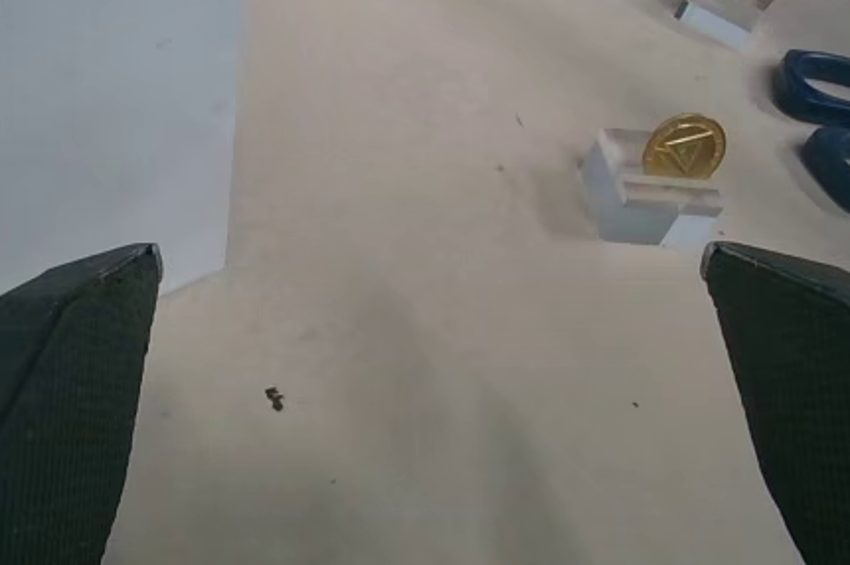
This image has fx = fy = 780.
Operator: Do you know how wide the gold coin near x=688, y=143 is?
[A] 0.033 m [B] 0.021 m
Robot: [B]
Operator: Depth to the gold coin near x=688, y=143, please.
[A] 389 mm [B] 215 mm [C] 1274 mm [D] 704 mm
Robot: [B]
